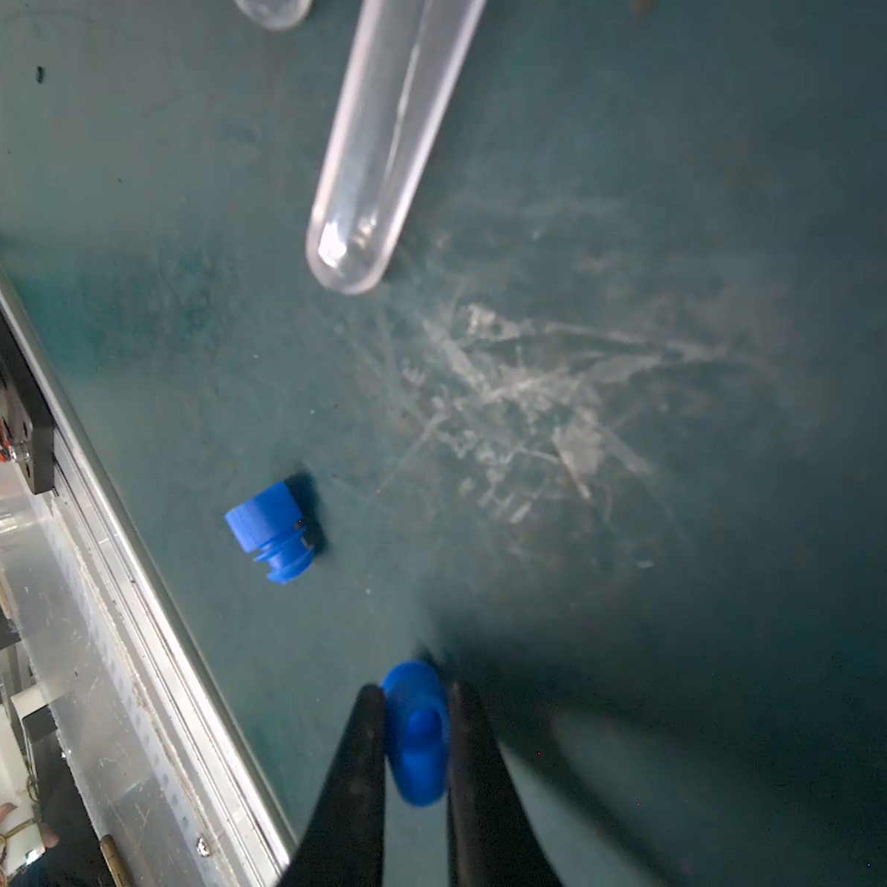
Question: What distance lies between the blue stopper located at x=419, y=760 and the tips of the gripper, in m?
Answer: 0.011 meters.

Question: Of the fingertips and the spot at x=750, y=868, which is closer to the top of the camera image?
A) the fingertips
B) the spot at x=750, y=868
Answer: A

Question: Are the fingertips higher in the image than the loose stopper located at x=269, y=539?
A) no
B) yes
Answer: A

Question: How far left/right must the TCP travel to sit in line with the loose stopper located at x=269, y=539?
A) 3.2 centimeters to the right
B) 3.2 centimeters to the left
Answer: B

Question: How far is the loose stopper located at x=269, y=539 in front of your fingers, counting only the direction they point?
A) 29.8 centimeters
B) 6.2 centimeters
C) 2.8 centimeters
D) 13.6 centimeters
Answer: C

